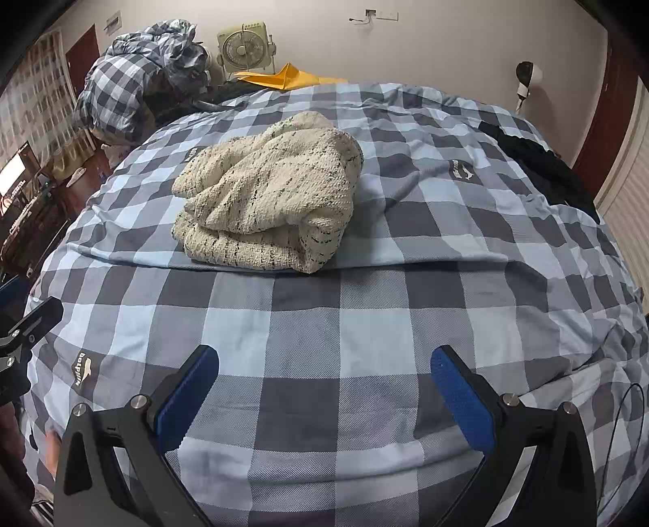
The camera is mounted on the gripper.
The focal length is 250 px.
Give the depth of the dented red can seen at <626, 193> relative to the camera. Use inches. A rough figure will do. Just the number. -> Dented red can not found.
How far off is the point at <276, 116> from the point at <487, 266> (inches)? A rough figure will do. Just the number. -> 25
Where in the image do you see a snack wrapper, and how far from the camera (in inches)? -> Not in view.
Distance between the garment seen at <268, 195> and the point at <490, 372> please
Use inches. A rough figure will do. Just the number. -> 12
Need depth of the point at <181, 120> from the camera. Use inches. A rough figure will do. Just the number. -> 27
